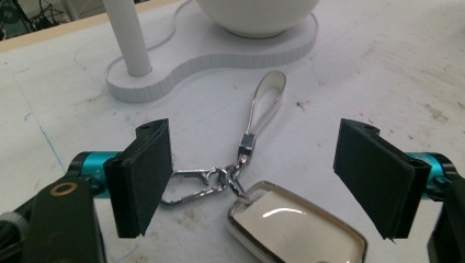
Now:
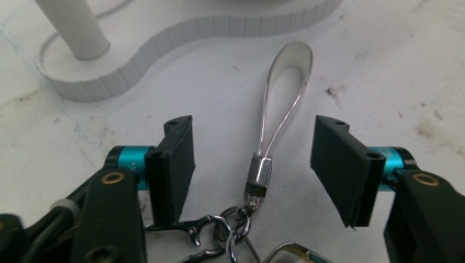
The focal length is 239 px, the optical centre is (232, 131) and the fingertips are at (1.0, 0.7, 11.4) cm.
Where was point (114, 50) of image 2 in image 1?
[155, 71]
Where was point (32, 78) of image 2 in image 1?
[96, 88]
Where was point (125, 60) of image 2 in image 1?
[163, 77]
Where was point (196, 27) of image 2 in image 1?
[210, 60]
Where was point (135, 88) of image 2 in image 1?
[167, 96]
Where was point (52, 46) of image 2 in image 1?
[114, 66]
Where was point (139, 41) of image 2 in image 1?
[172, 66]
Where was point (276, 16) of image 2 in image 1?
[264, 56]
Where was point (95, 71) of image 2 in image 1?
[144, 83]
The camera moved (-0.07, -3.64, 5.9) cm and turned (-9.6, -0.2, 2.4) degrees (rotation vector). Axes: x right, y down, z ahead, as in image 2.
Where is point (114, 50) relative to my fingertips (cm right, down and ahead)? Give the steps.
Same point in image 1: (155, 71)
Lens distortion: small
Without the rotation = (155, 71) rotated by (9.6, 0.2, -2.4) degrees = (148, 30)
Shift in x = 148 - 114 = 34 px
Pixels from centre = 148 - 232 = -84 px
Depth = (focal length * move right - pixels from centre * move ahead) / shift = (239 * (-0.07) - (-84) * 5.9) / 34 = (-16.73 - (-495.6)) / 34 = 478.87 / 34 = 14.1 cm
Right of the camera = (x - centre x) * depth / focal length = (114 - 232) * 14.1 / 239 = -7.0 cm
Down from the camera = (y - centre y) * depth / focal length = (50 - 131) * 14.1 / 239 = -4.8 cm
From the fingertips = (right, down, depth) - fingertips = (-7.0, -4.8, 14.1) - (1.0, 0.7, 11.4) = (-8.0, -5.5, 2.7) cm
Between the fingers? no
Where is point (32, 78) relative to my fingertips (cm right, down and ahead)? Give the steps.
Same point in image 1: (96, 88)
Lens distortion: small
Without the rotation = (96, 88) rotated by (9.6, 0.2, -2.4) degrees = (89, 51)
Shift in x = 89 - 32 = 57 px
Pixels from centre = 89 - 232 = -143 px
Depth = (focal length * move right - pixels from centre * move ahead) / shift = (239 * (-0.07) - (-143) * 5.9) / 57 = (-16.73 - (-843.7)) / 57 = 826.97 / 57 = 14.5 cm
Right of the camera ~ -12.3 cm
Down from the camera ~ -3.3 cm
From the fingertips = (right, down, depth) - fingertips = (-12.3, -3.3, 14.5) - (1.0, 0.7, 11.4) = (-13.3, -4.0, 3.1) cm
Between the fingers? no
